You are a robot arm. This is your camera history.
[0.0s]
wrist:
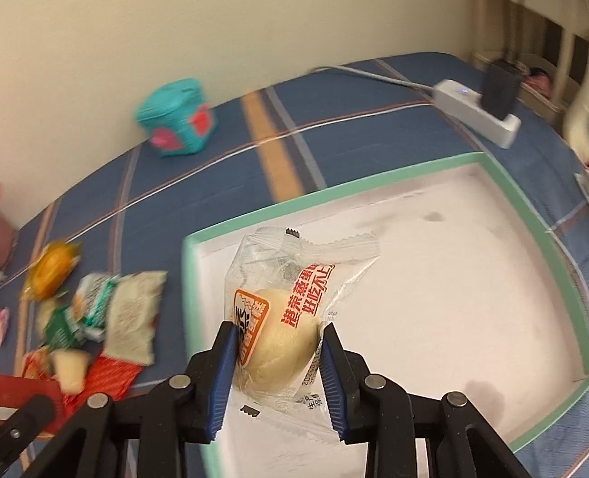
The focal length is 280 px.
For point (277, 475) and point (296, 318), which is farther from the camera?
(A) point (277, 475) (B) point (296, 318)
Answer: A
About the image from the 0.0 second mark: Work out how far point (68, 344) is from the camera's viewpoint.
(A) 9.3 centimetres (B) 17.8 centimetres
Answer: B
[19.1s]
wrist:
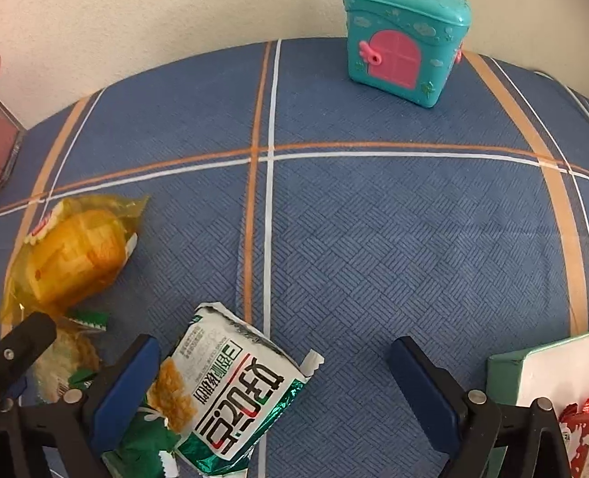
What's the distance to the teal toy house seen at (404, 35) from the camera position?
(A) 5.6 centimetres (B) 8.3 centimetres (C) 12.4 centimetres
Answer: C
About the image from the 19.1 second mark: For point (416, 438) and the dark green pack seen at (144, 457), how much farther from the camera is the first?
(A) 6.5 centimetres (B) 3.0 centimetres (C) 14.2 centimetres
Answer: B
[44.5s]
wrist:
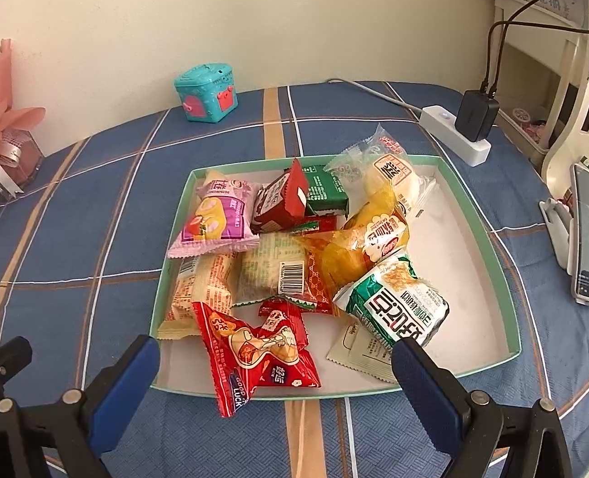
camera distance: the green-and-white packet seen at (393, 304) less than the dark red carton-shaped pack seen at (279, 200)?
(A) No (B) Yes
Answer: B
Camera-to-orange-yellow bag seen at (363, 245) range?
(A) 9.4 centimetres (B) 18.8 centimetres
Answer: B
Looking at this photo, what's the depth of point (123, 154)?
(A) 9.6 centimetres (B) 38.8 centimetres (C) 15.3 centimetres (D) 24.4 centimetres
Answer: B
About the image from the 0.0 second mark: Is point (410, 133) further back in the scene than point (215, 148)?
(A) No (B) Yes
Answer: A
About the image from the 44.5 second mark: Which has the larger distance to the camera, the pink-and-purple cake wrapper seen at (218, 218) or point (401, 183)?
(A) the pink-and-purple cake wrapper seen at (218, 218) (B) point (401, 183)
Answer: B
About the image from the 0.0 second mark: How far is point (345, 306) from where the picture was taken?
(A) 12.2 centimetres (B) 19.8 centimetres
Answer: B
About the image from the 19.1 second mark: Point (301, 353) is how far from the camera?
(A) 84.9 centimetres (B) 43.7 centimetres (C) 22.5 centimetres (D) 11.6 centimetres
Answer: D
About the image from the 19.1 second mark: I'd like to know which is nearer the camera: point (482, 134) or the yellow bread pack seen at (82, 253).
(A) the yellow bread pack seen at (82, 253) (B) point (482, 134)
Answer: A
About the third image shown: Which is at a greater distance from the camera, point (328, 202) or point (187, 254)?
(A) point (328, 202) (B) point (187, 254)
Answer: A
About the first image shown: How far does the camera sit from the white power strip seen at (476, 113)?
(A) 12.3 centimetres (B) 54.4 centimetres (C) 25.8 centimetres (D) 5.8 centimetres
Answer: C
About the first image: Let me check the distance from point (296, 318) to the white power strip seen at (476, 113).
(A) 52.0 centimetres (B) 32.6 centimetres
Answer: B
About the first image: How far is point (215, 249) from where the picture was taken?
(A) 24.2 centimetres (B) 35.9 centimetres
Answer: A
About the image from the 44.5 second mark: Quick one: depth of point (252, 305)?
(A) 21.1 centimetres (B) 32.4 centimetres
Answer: A
